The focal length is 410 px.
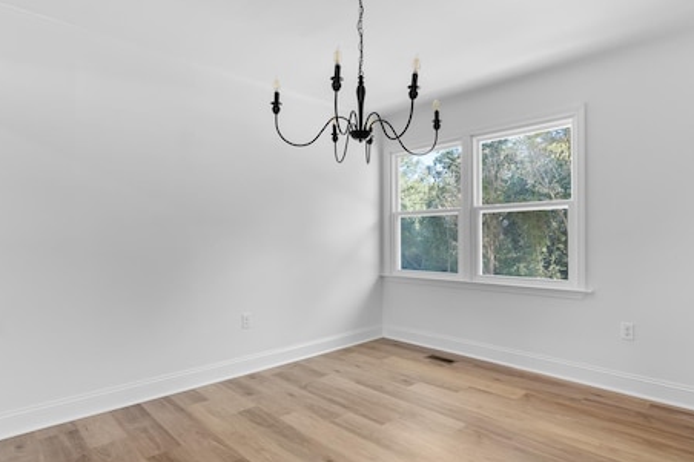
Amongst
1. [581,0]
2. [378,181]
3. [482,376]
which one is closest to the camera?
[581,0]

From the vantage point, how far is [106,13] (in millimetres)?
2545

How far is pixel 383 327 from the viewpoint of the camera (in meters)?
4.57

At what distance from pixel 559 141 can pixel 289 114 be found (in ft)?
7.62

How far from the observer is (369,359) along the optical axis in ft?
12.2

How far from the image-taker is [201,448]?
2244 millimetres

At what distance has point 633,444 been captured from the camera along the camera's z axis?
211cm

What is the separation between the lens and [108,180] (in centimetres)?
283

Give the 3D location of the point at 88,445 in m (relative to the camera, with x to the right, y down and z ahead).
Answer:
(-1.41, 1.18, 2.31)

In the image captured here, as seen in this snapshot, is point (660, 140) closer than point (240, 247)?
Yes

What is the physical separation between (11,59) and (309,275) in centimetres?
253

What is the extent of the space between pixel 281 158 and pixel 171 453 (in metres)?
2.40

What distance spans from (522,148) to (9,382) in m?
3.91

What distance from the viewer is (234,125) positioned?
343cm

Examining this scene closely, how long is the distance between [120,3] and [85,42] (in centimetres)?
50

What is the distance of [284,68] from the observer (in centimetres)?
328

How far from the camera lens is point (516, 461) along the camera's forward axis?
201cm

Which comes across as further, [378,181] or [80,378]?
[378,181]

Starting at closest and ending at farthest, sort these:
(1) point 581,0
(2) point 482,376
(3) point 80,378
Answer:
(1) point 581,0
(3) point 80,378
(2) point 482,376

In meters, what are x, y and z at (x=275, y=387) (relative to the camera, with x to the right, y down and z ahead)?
(-0.53, 1.18, 3.11)

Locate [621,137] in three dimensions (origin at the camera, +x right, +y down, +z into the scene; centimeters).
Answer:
(196, -67, 286)

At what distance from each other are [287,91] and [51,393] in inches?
111

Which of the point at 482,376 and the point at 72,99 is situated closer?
the point at 72,99
